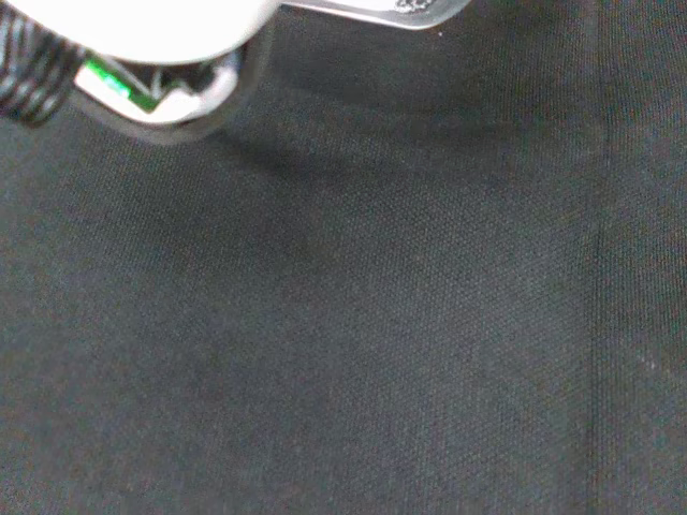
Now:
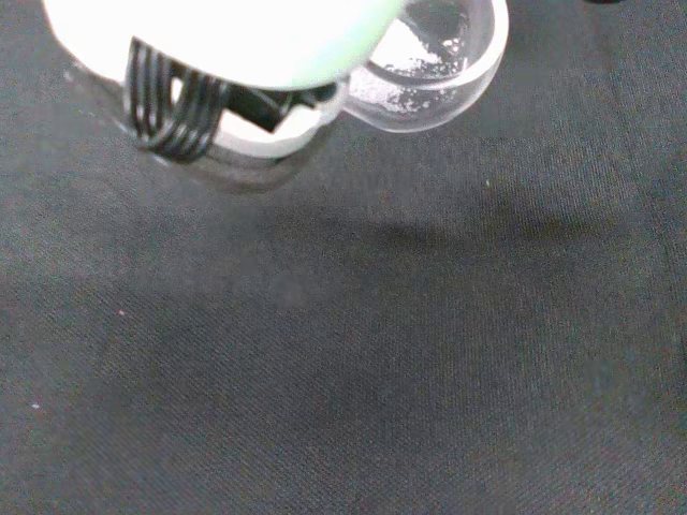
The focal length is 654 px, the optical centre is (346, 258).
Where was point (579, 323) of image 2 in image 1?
[499, 197]
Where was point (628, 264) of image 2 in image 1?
[567, 144]
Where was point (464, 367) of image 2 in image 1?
[367, 224]
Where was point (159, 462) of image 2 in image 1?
[20, 271]
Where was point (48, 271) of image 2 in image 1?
out of view
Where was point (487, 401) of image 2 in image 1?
[384, 262]
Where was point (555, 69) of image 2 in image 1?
out of view
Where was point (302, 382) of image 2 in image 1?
[191, 213]
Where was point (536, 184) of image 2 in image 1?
[492, 41]
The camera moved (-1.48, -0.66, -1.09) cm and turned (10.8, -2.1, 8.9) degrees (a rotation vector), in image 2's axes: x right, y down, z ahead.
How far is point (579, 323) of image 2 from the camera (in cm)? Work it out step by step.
Match in image 1: (499, 197)
Lens distortion: small
With the camera's turn undone = (499, 197) rotated by (-10.8, 2.1, -8.9) degrees = (522, 295)
Disparity in x = 522 − 579 = -57 px
Pixels from centre = 522 − 346 = 176 px
Depth = (focal length × move right − pixels from centre × move ahead) / disparity = (654 × (-1.48) − 176 × (-1.09)) / (-57) = (-967.92 − (-191.84)) / (-57) = -776.08 / (-57) = 13.6 cm
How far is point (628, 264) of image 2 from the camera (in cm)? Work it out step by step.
Match in image 1: (567, 144)
Lens distortion: small
With the camera's turn undone = (567, 144) rotated by (-10.8, 2.1, -8.9) degrees = (579, 233)
Disparity in x = 579 − 628 = -49 px
Pixels from centre = 579 − 346 = 233 px
Depth = (focal length × move right − pixels from centre × move ahead) / disparity = (654 × (-1.48) − 233 × (-1.09)) / (-49) = (-967.92 − (-253.97)) / (-49) = -713.95 / (-49) = 14.6 cm
